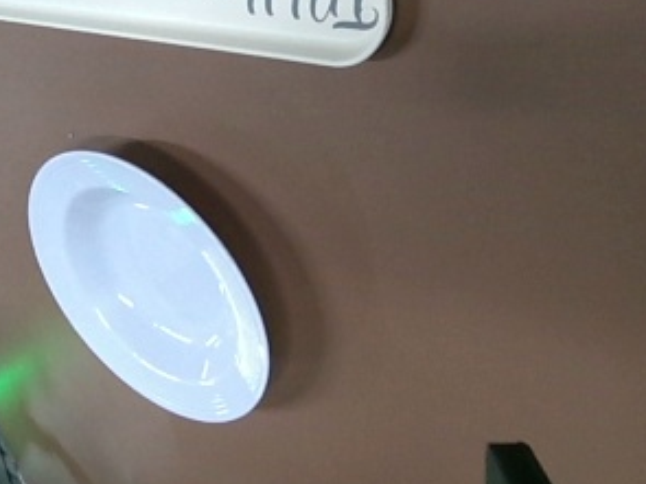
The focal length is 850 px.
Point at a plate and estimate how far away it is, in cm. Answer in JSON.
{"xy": [147, 287], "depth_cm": 62.3}
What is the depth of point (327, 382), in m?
0.563
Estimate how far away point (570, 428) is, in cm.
45.4
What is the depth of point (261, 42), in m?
0.455
